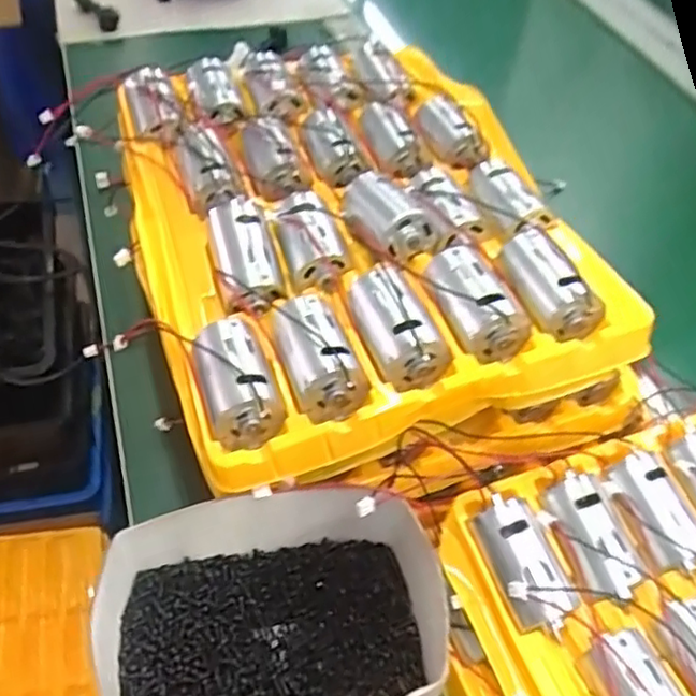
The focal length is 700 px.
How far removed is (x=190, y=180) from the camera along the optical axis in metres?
0.441

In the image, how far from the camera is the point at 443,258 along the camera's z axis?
1.206 feet

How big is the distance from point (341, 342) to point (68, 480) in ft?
2.160

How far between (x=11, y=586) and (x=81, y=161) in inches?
19.65

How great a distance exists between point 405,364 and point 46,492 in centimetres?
70.6

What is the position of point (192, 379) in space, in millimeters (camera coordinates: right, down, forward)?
(-79, 16, 357)

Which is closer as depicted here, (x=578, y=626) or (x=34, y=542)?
(x=578, y=626)

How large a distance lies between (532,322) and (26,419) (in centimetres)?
60.6

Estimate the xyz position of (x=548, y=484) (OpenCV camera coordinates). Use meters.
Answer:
(0.107, 0.073, 0.374)

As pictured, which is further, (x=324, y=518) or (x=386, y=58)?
(x=386, y=58)

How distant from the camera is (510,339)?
1.135 ft

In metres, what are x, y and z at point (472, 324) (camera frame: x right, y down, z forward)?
(0.060, -0.011, 0.341)

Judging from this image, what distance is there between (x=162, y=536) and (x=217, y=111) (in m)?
0.281

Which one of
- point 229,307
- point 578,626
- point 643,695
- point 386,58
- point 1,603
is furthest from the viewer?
point 1,603

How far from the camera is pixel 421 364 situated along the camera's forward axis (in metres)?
0.333

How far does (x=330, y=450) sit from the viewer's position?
33.1 centimetres

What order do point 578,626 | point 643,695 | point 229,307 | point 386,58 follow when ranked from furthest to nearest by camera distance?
point 386,58 → point 229,307 → point 578,626 → point 643,695

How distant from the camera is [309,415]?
0.336 metres

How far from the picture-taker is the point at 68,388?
725 mm

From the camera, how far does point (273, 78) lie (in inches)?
18.94

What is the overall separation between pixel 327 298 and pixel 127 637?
19.7 centimetres

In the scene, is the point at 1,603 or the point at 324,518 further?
the point at 1,603

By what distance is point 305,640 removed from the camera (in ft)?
1.194
